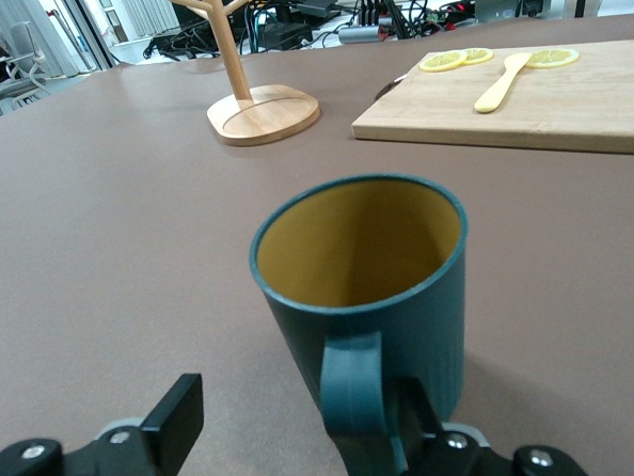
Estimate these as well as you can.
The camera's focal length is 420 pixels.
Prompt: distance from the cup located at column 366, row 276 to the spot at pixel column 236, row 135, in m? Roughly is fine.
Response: roughly 0.36 m

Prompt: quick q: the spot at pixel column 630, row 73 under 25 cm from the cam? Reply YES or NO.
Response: NO

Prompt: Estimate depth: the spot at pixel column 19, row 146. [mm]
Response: The spot at pixel column 19, row 146 sits about 754 mm away.

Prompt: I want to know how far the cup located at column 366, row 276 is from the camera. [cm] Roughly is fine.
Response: Approximately 21 cm.

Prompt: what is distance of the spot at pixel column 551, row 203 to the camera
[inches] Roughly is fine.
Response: The camera is 11 in from the spot at pixel column 551, row 203.

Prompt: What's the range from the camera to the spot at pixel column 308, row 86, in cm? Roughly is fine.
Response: The depth is 64 cm.

